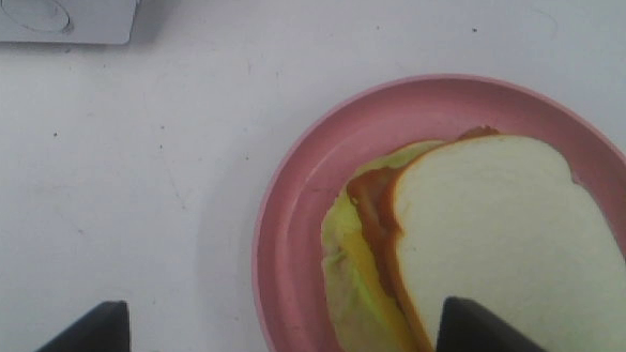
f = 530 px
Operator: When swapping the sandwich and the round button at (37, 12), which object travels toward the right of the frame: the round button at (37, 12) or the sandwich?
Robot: the round button
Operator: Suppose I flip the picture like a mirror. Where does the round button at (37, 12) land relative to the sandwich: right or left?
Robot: right
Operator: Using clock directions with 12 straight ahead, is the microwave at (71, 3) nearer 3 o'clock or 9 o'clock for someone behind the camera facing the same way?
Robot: 9 o'clock
